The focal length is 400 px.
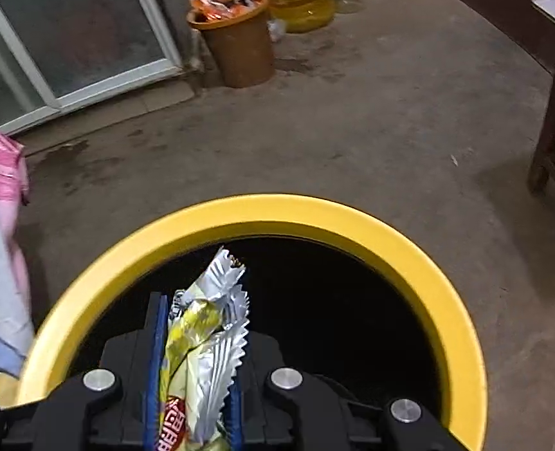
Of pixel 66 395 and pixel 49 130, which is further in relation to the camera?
pixel 49 130

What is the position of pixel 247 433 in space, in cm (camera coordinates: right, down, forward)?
(-0.4, 4.2, 7.2)

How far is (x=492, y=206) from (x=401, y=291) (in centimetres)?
70.5

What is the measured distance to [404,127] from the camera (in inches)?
39.03

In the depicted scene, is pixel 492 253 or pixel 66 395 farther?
pixel 492 253

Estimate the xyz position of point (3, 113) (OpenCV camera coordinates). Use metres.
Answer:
(-0.999, -0.416, 1.164)

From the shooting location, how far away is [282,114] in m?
1.124

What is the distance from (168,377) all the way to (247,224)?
175mm

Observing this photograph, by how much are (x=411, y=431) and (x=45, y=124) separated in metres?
1.521

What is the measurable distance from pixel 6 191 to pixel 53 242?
518 mm

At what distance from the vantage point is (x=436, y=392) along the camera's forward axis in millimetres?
186

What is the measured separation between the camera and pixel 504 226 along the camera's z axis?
751 millimetres

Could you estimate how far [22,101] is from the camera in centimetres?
114.3

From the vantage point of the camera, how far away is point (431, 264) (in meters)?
0.209

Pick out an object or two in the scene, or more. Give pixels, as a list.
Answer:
- round yellow-rimmed plastic bin [345, 325]

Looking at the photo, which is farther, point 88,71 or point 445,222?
point 88,71

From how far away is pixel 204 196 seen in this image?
0.985 m

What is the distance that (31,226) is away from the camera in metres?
1.056
